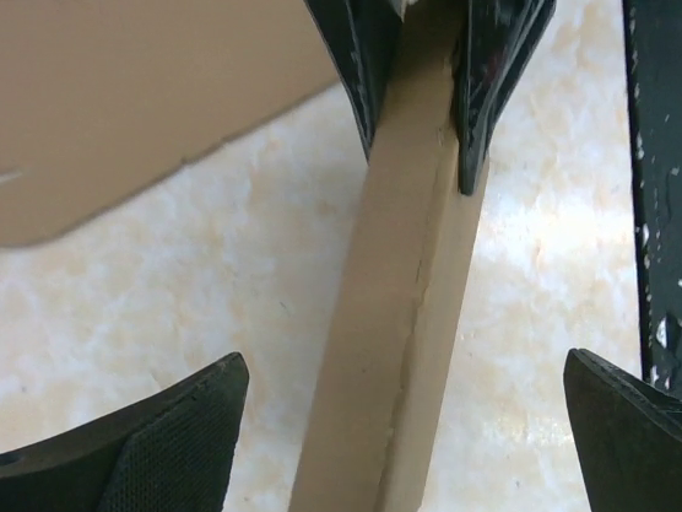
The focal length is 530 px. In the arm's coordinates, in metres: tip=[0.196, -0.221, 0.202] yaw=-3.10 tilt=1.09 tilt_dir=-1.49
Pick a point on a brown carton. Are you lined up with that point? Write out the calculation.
Brown carton: at (362, 473)
Going straight down, the gripper lands at: (413, 369)
Offset right in the image ≈ -0.015 m
Offset up in the image ≈ -0.032 m
Image right, in the arm's axes = (cos(yaw), sin(yaw)) = (cos(-3.10), sin(-3.10)) = (-0.999, -0.042)
Image up, in the arm's axes = (-sin(yaw), cos(yaw)) = (0.042, -0.999)
Move = offset right · image right + offset up · image up = -0.015 · (-0.999, -0.042) + (-0.032) · (0.042, -0.999) = (0.014, 0.033) m
Goal = tip + move = (0.196, -0.221) + (0.014, 0.033) = (0.210, -0.188) m
Distance to move = √(0.014² + 0.033²) = 0.036 m
Lined up (within 0.02 m)? 0.036 ≥ 0.02, so no
